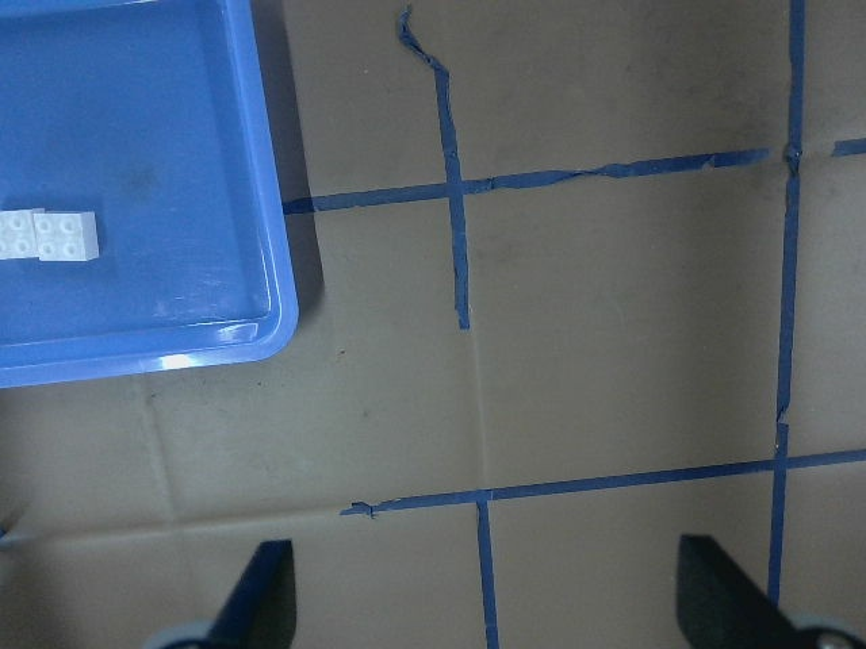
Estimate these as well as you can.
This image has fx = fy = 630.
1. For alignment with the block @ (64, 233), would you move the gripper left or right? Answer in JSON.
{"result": "left"}
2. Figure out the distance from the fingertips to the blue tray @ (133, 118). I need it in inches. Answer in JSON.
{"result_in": 15.5}
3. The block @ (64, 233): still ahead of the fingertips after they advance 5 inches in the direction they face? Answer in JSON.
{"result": true}
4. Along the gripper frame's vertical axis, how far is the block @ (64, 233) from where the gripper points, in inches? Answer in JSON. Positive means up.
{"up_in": 3.8}
